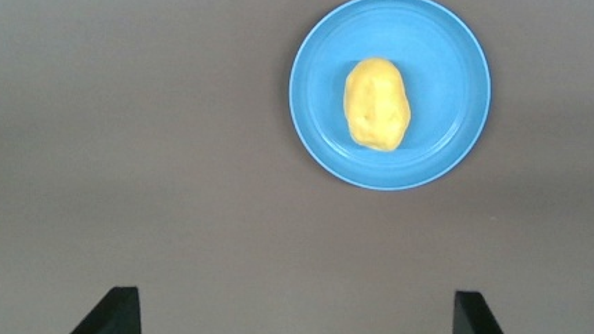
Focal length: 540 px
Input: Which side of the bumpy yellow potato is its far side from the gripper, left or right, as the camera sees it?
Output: right
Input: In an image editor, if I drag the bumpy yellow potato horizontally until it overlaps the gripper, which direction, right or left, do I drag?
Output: left
